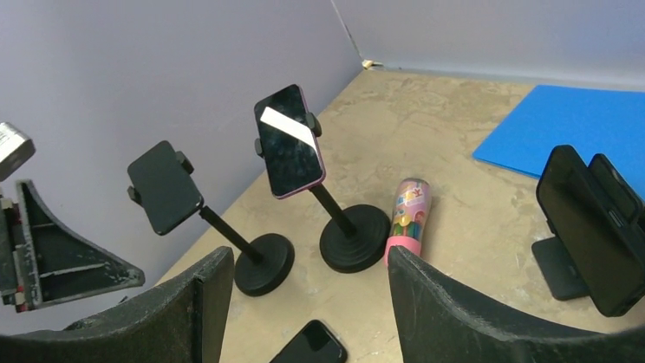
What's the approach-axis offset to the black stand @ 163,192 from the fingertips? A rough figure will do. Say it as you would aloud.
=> two hundred thirty-five millimetres
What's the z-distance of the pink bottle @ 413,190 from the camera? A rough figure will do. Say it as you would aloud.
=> four hundred ninety-eight millimetres
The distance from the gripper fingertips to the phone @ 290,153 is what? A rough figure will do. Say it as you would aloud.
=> three hundred seventeen millimetres
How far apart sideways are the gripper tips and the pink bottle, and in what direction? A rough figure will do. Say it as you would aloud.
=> right one hundred thirty-three millimetres
